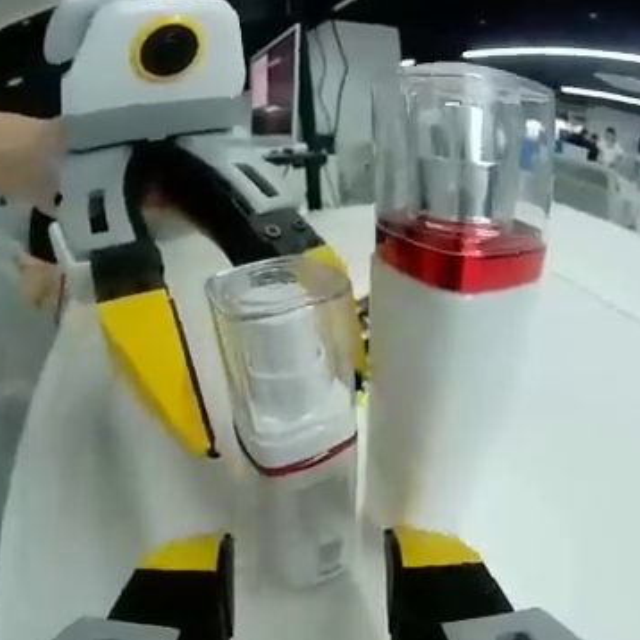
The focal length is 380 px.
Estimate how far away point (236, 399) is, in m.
0.087
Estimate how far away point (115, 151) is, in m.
0.121
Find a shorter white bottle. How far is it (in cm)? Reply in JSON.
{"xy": [283, 311], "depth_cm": 7.4}
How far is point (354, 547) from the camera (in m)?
0.151
